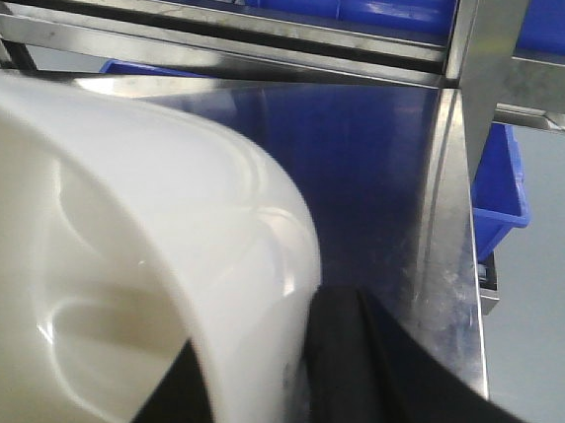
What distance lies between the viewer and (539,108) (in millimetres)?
620

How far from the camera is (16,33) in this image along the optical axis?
0.631 meters

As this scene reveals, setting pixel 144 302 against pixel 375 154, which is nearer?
pixel 144 302

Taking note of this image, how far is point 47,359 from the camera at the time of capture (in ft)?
0.554

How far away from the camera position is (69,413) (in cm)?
16.6

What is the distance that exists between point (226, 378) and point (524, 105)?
650 mm

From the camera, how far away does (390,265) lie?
16.19 inches

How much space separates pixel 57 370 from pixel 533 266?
4.397ft

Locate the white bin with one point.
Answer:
(121, 225)

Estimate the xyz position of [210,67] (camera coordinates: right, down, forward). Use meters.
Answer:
(-0.089, -0.180, 0.607)

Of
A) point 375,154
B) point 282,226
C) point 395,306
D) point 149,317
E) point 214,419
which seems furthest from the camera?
point 375,154

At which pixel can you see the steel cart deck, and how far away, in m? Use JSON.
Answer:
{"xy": [387, 166], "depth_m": 0.495}

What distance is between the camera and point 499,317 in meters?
1.214

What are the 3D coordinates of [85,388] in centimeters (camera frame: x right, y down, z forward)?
(-6.6, 5.9, 16.8)

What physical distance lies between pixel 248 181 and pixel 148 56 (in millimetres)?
564

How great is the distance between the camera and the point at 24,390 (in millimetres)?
164

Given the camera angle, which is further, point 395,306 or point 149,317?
point 395,306

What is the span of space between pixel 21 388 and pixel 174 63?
1.688ft

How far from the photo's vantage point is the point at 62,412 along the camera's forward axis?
16.5 centimetres
